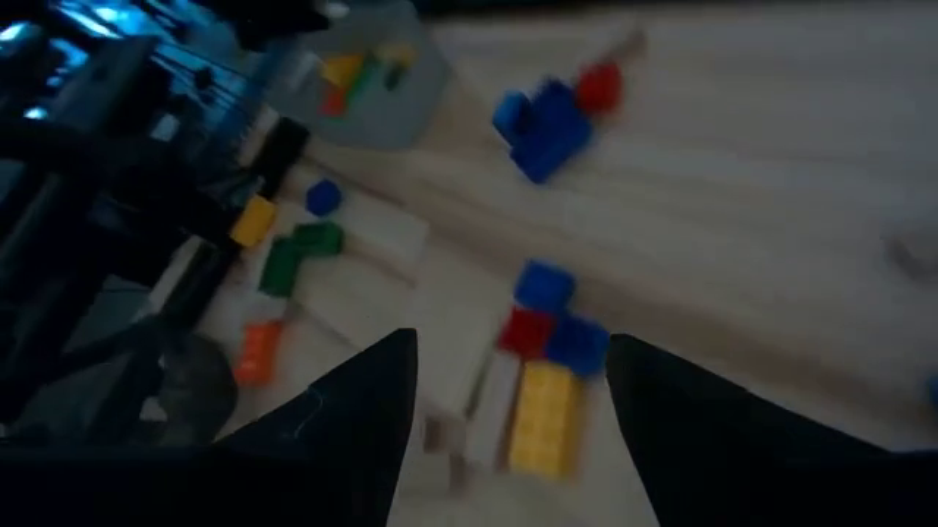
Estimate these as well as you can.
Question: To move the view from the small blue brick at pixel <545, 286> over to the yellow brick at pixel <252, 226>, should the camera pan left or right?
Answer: left

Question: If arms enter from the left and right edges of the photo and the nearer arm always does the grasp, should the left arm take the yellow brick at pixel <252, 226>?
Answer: yes

